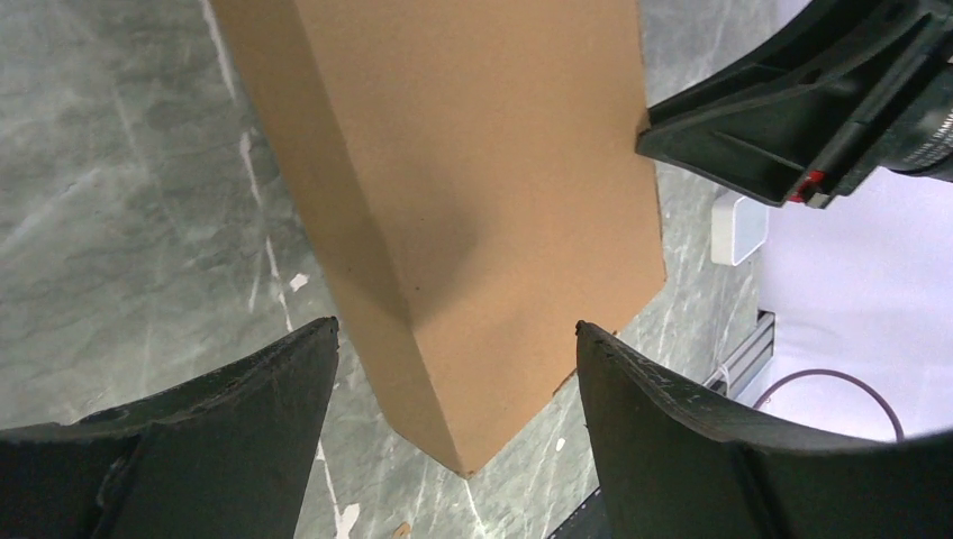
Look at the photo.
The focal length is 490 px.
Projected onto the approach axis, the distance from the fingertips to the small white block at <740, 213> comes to 27.8 centimetres.
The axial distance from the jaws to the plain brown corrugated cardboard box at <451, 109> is 7.2 centimetres.
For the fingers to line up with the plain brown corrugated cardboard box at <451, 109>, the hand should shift 0.3 centimetres to the left.
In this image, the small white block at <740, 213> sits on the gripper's right.
